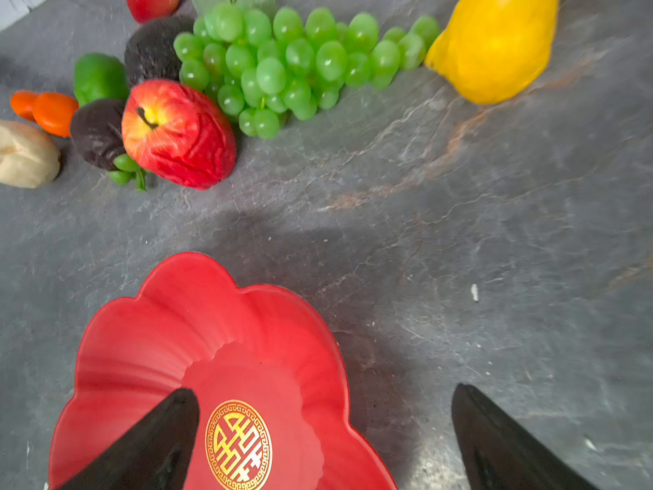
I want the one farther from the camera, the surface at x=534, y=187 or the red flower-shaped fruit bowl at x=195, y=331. In this photo, of the surface at x=534, y=187 and the red flower-shaped fruit bowl at x=195, y=331, the more distant one is the red flower-shaped fruit bowl at x=195, y=331.
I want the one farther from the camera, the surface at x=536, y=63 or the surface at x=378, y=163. In this photo, of the surface at x=536, y=63 and the surface at x=378, y=163, the more distant one is the surface at x=378, y=163.
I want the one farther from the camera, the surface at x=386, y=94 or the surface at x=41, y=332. In this photo, of the surface at x=386, y=94 and the surface at x=41, y=332, the more distant one is the surface at x=41, y=332.
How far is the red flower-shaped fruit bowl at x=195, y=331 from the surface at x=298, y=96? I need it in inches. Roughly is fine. A string stretched from the red flower-shaped fruit bowl at x=195, y=331 to the surface at x=298, y=96 would measure 7 inches.
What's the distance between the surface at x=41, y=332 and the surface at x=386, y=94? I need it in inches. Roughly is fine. Taking depth into account, the surface at x=41, y=332 and the surface at x=386, y=94 are 17 inches apart.
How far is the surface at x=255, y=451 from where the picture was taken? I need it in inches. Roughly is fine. The depth of the surface at x=255, y=451 is 8 inches.
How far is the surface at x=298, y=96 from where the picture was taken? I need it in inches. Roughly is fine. In camera coordinates, the surface at x=298, y=96 has a depth of 7 inches.
